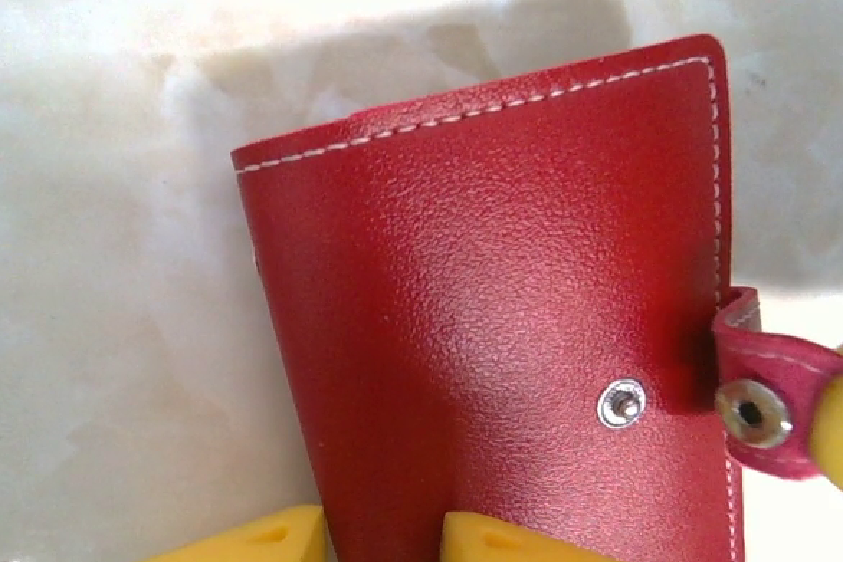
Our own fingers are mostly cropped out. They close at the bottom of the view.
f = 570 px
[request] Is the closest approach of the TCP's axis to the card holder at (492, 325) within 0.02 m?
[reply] nope
